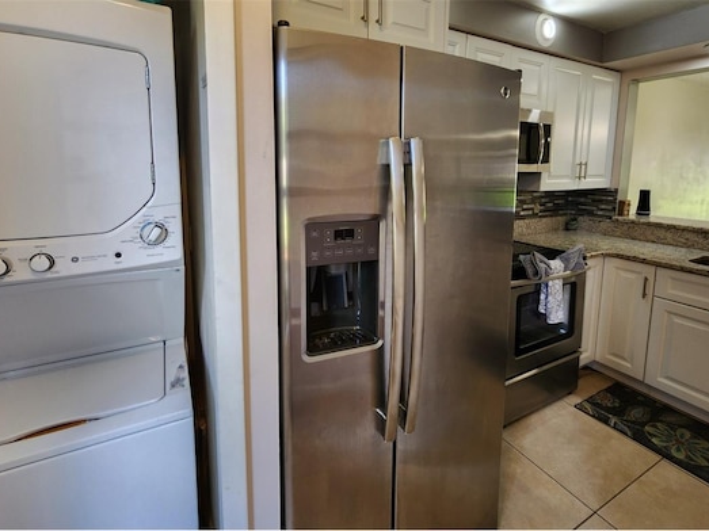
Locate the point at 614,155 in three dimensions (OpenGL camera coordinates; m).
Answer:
(1.91, 0.81, -3.16)

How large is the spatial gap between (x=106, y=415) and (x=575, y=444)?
2173mm

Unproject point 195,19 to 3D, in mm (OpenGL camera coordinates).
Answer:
(-386, 598, -1038)

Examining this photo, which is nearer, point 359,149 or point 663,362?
point 359,149

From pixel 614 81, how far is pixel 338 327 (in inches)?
118

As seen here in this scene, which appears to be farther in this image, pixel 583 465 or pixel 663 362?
pixel 663 362

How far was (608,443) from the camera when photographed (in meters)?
2.22

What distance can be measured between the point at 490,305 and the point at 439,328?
0.22 meters

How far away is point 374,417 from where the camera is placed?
1204 millimetres

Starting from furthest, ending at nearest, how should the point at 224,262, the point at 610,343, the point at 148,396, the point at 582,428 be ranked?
the point at 610,343 > the point at 582,428 > the point at 148,396 > the point at 224,262

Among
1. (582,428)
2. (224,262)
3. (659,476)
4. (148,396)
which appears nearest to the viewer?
(224,262)

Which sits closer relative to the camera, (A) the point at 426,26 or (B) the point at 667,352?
(A) the point at 426,26

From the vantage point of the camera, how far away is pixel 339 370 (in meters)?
1.12

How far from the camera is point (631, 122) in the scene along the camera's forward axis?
10.2 feet

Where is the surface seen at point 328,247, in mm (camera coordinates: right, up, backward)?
(-64, 45, -1052)

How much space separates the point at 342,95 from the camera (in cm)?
99

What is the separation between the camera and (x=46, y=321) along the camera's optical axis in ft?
3.75

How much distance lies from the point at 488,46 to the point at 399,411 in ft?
6.69

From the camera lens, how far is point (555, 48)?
8.43 ft

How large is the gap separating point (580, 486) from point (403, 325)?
1466mm

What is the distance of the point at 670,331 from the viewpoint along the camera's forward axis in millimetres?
2451

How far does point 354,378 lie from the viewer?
1.15 m

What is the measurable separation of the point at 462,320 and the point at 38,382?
46.9 inches
